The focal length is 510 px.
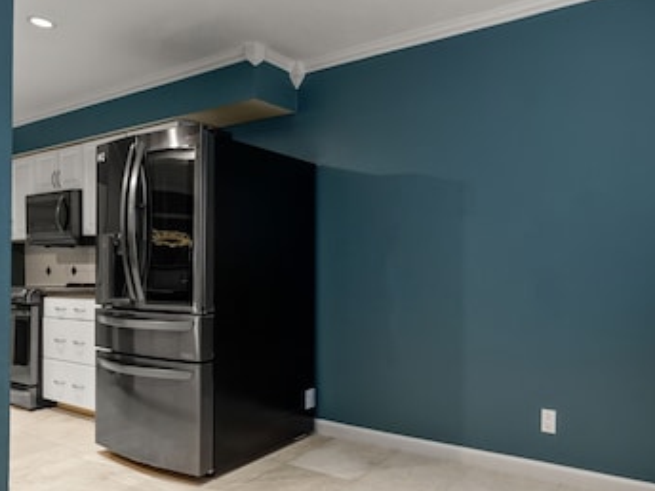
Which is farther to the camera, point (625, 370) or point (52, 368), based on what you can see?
point (52, 368)

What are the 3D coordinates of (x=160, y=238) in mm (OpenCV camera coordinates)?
(-831, -22, 2809)

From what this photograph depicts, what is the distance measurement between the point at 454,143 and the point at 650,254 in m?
1.19

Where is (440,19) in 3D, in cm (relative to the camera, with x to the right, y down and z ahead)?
(65, -125, 286)

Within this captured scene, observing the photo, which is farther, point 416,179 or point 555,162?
point 416,179

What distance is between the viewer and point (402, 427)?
2955 mm

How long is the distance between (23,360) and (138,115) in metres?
2.10

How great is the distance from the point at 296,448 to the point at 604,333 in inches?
74.2

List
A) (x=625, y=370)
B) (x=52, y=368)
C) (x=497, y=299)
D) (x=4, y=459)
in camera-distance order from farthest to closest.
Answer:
1. (x=52, y=368)
2. (x=497, y=299)
3. (x=625, y=370)
4. (x=4, y=459)

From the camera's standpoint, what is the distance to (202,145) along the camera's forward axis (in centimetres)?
266

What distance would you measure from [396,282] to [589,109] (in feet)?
4.61

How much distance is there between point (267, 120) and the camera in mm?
3754

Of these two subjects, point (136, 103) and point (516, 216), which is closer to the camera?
point (516, 216)

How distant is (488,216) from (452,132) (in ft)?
1.74

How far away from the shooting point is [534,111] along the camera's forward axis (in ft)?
8.41

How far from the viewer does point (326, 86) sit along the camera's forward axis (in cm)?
344

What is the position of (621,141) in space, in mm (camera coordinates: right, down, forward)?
(1402, -491, 2274)

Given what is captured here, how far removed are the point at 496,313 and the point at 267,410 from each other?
4.62ft

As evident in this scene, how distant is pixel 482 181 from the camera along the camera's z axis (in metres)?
2.72

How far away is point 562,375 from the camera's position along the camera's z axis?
7.83 ft

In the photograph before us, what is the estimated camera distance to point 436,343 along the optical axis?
2850mm

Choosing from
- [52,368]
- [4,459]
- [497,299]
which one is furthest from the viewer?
[52,368]

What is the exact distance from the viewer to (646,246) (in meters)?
2.17
